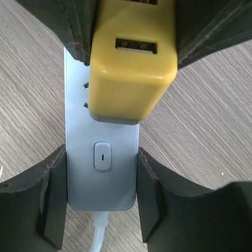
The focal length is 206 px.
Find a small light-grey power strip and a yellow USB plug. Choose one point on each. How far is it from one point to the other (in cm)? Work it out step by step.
Small light-grey power strip: at (102, 186), depth ≈ 12.7 cm
Yellow USB plug: at (129, 68), depth ≈ 5.8 cm
Gap in the image plane ≈ 5.5 cm
Depth gap = 12.7 − 5.8 = 6.9 cm
Total distance = √(gap in the image plane² + depth gap²) = √(5.5² + 6.9²) = 8.8 cm
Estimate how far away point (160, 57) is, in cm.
6.0
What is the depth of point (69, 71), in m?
0.12
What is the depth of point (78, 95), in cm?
12.3
